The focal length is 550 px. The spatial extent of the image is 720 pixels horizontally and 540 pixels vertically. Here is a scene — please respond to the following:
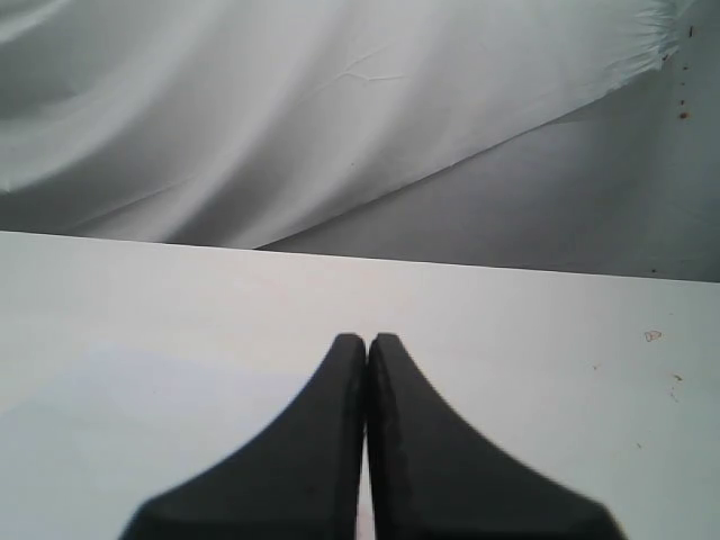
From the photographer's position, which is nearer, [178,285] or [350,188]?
[178,285]

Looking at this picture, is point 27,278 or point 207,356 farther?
point 27,278

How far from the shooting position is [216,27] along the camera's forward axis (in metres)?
0.966

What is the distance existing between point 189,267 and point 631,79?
2.187 feet

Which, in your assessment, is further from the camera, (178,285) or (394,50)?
(394,50)

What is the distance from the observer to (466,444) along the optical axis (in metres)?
0.073

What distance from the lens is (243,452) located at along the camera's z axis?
0.070 m

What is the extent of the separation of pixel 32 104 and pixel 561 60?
1.066 metres

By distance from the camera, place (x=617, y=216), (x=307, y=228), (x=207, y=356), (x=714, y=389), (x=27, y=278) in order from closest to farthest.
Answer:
1. (x=714, y=389)
2. (x=207, y=356)
3. (x=27, y=278)
4. (x=617, y=216)
5. (x=307, y=228)

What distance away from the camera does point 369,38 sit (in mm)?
897

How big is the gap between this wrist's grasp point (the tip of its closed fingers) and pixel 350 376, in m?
0.028

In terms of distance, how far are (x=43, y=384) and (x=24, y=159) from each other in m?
0.891

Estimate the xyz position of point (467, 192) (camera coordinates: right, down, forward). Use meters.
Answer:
(0.186, -0.093, 0.950)

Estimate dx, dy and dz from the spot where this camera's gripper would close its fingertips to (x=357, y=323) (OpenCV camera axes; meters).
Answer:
(-0.004, 0.048, 0.470)

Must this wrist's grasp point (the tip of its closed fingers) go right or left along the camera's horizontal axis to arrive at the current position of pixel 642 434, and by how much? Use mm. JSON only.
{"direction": "right", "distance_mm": 205}

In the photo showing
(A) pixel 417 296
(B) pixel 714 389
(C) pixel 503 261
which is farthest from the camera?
(C) pixel 503 261

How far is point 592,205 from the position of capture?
0.882 meters

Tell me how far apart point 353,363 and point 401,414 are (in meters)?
0.019

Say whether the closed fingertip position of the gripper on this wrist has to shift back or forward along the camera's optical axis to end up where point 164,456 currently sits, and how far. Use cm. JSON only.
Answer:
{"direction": "forward", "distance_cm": 30.1}

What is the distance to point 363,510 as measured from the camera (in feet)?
1.210

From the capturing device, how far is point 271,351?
55.1 cm

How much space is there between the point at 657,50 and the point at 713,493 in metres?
0.599

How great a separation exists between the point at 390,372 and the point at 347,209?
0.942m

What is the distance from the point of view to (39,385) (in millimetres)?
526

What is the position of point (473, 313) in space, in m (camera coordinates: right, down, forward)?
(0.121, 0.070, 0.590)

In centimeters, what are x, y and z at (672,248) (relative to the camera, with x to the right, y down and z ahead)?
(47.9, 0.1, 85.6)

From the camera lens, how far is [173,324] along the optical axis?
0.620 meters
